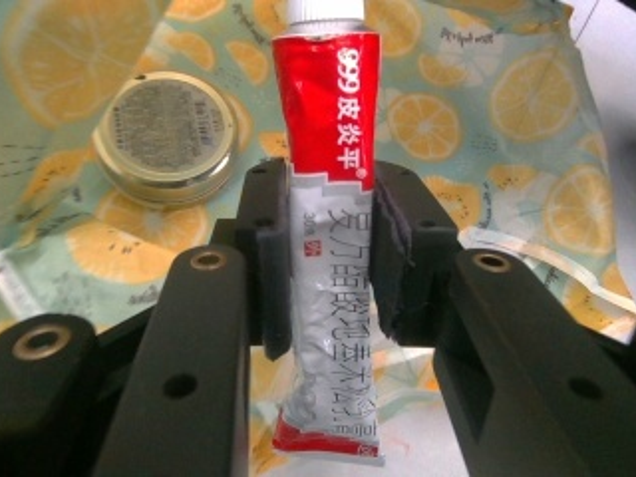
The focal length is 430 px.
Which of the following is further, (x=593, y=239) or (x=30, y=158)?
(x=593, y=239)

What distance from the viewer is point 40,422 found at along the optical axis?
49 mm

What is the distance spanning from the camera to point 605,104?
1.054ft

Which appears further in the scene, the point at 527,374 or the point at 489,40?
the point at 489,40

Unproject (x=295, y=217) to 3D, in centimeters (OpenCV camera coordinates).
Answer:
(-0.5, -0.5, 9.6)

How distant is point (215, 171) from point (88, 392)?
0.154 meters

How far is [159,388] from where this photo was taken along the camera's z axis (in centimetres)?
5.3

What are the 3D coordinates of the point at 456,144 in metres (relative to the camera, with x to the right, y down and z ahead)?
(0.084, -0.058, 0.267)

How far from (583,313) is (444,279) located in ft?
0.653

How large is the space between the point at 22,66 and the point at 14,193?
0.140 feet

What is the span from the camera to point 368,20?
0.944 ft

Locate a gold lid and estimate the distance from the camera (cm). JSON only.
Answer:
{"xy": [163, 138], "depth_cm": 20.0}

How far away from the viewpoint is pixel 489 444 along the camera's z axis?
2.64 inches

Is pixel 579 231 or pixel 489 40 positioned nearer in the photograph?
pixel 579 231

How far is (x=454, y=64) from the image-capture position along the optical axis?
28.1 cm

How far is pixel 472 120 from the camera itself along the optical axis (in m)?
0.273

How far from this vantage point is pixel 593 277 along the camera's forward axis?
24.0cm

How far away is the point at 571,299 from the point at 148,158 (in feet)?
0.770
